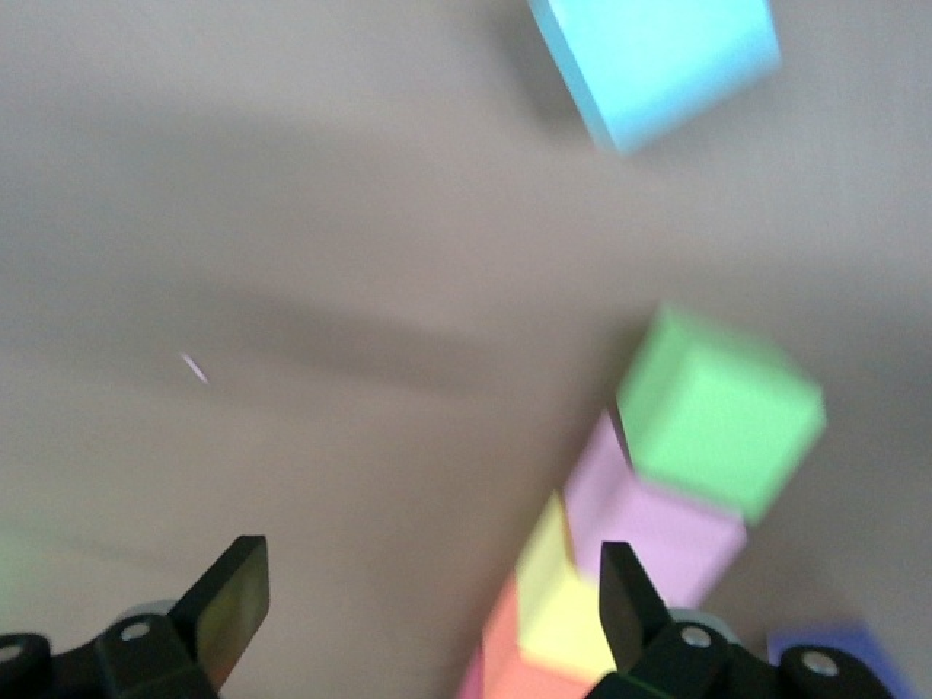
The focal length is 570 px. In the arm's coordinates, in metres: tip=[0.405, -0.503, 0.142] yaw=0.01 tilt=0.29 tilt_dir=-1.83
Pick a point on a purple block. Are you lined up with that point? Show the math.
Purple block: at (685, 539)
Going straight down, the gripper lands at: (472, 371)
Error right in the picture ≈ 0.099 m
Error up in the picture ≈ -0.052 m
Picture right, in the arm's axes = (cos(yaw), sin(yaw)) = (cos(0.01), sin(0.01)) = (1.000, 0.010)
Picture up, in the arm's axes = (-sin(yaw), cos(yaw)) = (-0.010, 1.000)
Move = error right · picture right + error up · picture up = 0.099 · (1.000, 0.010) + (-0.052) · (-0.010, 1.000) = (0.100, -0.051) m
New position = tip + move = (0.405, -0.503) + (0.100, -0.051) = (0.505, -0.554) m
Length of the move = √(0.100² + (-0.051)²) = 0.112 m
Lined up (within 0.02 m)? 0.112 ≥ 0.02, so no
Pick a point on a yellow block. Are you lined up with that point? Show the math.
Yellow block: at (561, 637)
Going straight down, the gripper lands at: (472, 371)
Error right in the picture ≈ 0.049 m
Error up in the picture ≈ -0.131 m
Picture right, in the arm's axes = (cos(yaw), sin(yaw)) = (cos(0.01), sin(0.01)) = (1.000, 0.010)
Picture up, in the arm's axes = (-sin(yaw), cos(yaw)) = (-0.010, 1.000)
Move = error right · picture right + error up · picture up = 0.049 · (1.000, 0.010) + (-0.131) · (-0.010, 1.000) = (0.050, -0.131) m
New position = tip + move = (0.405, -0.503) + (0.050, -0.131) = (0.455, -0.634) m
Length of the move = √(0.050² + (-0.131)²) = 0.140 m
Lined up (within 0.02 m)? 0.140 ≥ 0.02, so no
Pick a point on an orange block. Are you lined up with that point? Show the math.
Orange block: at (513, 677)
Going straight down, the gripper lands at: (472, 371)
Error right in the picture ≈ 0.023 m
Error up in the picture ≈ -0.166 m
Picture right, in the arm's axes = (cos(yaw), sin(yaw)) = (cos(0.01), sin(0.01)) = (1.000, 0.010)
Picture up, in the arm's axes = (-sin(yaw), cos(yaw)) = (-0.010, 1.000)
Move = error right · picture right + error up · picture up = 0.023 · (1.000, 0.010) + (-0.166) · (-0.010, 1.000) = (0.025, -0.166) m
New position = tip + move = (0.405, -0.503) + (0.025, -0.166) = (0.430, -0.669) m
Length of the move = √(0.025² + (-0.166)²) = 0.168 m
Lined up (within 0.02 m)? 0.168 ≥ 0.02, so no
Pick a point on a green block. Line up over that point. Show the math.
Green block: at (723, 415)
Going straight down, the gripper lands at: (472, 371)
Error right in the picture ≈ 0.108 m
Error up in the picture ≈ 0.009 m, ignoring height (the point only appears below the landing spot because of the viewpoint)
Picture right, in the arm's axes = (cos(yaw), sin(yaw)) = (cos(0.01), sin(0.01)) = (1.000, 0.010)
Picture up, in the arm's axes = (-sin(yaw), cos(yaw)) = (-0.010, 1.000)
Move = error right · picture right + error up · picture up = 0.108 · (1.000, 0.010) + 0.009 · (-0.010, 1.000) = (0.108, 0.010) m
New position = tip + move = (0.405, -0.503) + (0.108, 0.010) = (0.513, -0.493) m
Length of the move = √(0.108² + 0.010²) = 0.108 m
Lined up before moving (within 0.02 m)? 0.108 ≥ 0.02, so no
